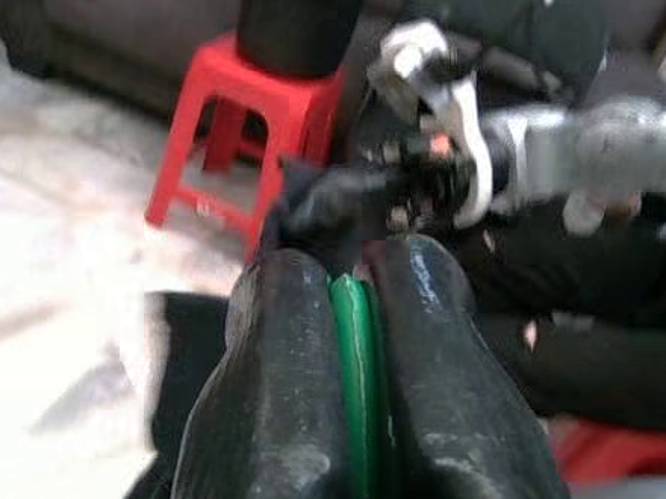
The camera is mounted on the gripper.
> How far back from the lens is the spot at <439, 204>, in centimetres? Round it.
39 cm.
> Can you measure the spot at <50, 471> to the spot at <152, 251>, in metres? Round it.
0.54 m.
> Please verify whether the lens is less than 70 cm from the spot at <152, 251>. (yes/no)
No.
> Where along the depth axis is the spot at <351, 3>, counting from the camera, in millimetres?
1159 mm.
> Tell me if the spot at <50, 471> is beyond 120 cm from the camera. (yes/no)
No.
